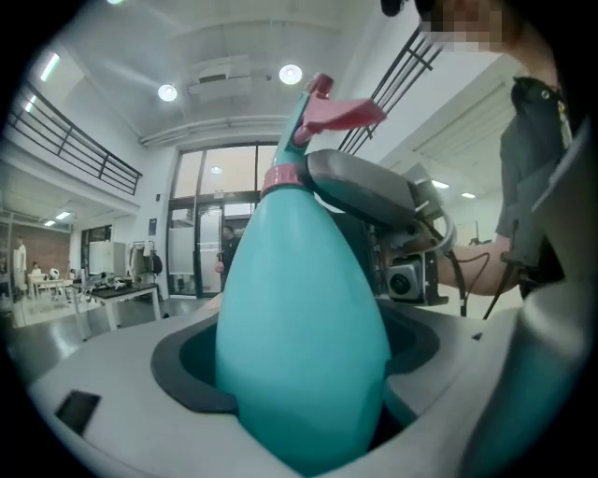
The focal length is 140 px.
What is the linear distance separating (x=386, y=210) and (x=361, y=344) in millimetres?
81

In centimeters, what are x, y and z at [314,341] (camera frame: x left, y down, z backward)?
(-0.5, 3.8, -4.4)

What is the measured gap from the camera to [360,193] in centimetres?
8.1

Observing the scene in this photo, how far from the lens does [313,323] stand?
0.156 ft

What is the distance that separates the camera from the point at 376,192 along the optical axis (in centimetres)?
7.9

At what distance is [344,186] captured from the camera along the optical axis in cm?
8.0

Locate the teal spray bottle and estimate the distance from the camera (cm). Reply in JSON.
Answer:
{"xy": [304, 318], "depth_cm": 4.8}

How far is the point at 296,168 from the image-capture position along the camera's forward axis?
3.64 inches

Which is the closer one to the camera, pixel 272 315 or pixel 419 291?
pixel 272 315

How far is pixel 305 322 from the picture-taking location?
4.8 centimetres

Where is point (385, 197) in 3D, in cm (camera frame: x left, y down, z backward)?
(-5.5, -2.6, -8.1)

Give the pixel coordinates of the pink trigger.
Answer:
(341, 115)

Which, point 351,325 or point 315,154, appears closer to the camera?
point 351,325

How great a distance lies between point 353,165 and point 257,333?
0.102 m

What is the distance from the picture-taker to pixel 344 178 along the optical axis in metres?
0.078

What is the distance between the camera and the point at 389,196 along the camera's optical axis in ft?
0.267

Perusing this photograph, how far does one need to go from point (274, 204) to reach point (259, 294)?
47 mm

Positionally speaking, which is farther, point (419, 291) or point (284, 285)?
point (419, 291)
